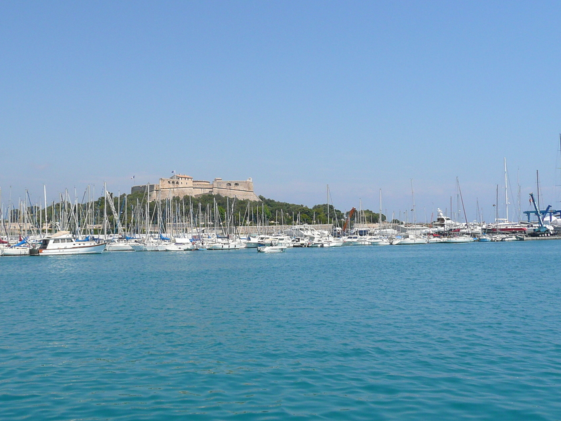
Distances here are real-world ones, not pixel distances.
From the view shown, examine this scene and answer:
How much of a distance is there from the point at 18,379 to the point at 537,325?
12394 mm

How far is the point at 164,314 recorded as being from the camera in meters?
17.9

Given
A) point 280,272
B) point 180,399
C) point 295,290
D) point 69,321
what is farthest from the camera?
point 280,272

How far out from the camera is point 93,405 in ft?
28.2

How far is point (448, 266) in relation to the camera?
4109 centimetres

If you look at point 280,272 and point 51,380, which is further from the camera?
point 280,272

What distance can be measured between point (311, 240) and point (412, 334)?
65.3 metres

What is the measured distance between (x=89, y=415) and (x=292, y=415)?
283cm

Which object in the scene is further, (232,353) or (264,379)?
(232,353)

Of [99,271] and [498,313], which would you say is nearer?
[498,313]

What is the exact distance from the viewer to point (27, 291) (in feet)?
83.0

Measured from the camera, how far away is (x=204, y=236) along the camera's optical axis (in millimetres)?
77095

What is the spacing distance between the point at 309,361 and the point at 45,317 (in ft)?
32.0

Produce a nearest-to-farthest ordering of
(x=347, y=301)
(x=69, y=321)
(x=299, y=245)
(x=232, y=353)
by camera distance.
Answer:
(x=232, y=353), (x=69, y=321), (x=347, y=301), (x=299, y=245)

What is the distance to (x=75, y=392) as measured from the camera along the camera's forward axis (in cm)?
929

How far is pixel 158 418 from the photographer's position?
8.00 meters

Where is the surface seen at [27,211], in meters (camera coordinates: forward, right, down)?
(68.78, -30.26, 0.10)

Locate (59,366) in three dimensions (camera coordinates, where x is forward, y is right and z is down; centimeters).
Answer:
(1102, -420, 296)

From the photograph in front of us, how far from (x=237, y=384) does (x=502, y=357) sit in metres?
5.41

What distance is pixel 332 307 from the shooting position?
19.2 m

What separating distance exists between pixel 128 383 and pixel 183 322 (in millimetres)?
6686

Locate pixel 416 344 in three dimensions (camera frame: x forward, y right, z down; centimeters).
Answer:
(1300, 296, 293)

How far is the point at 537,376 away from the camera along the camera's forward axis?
33.5 feet
